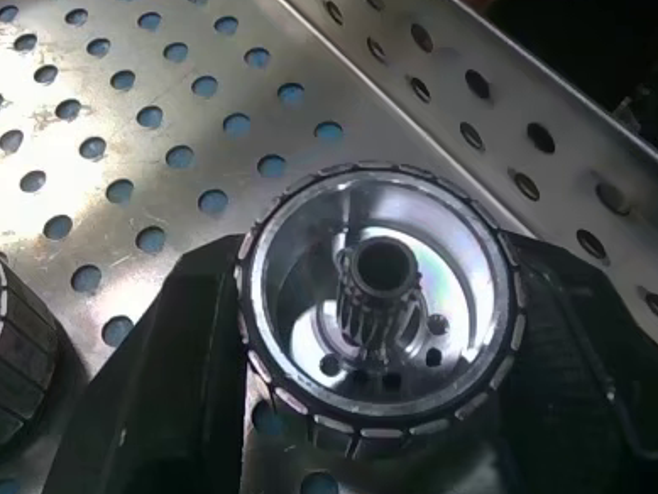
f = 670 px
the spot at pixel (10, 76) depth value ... 16.4 centimeters
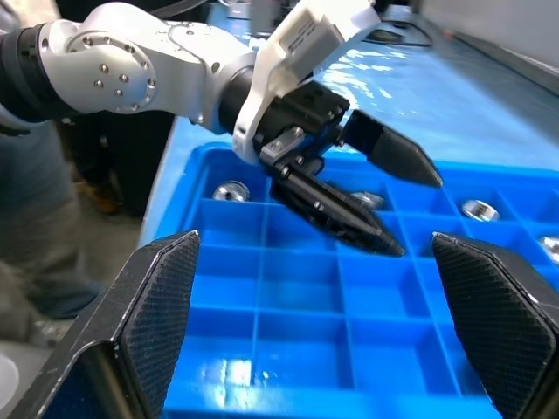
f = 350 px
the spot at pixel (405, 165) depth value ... 21.9 centimeters
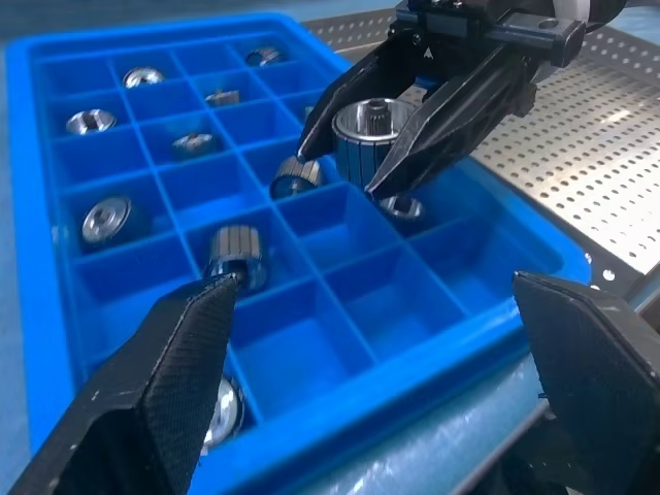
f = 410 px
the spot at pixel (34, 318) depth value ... 14.6 centimeters
